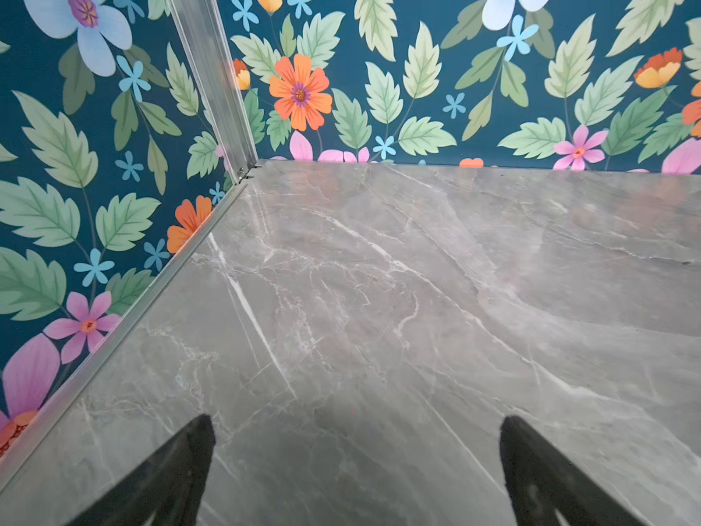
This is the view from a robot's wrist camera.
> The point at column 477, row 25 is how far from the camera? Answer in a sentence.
The camera is separated from the point at column 477, row 25 by 33 cm.
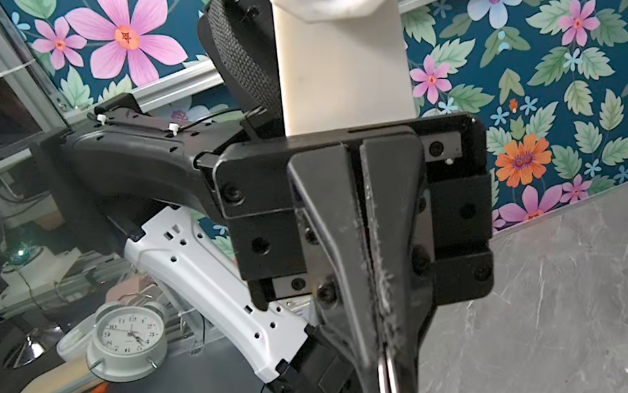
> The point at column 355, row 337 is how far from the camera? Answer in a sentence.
The camera is separated from the point at column 355, row 337 by 10 cm.
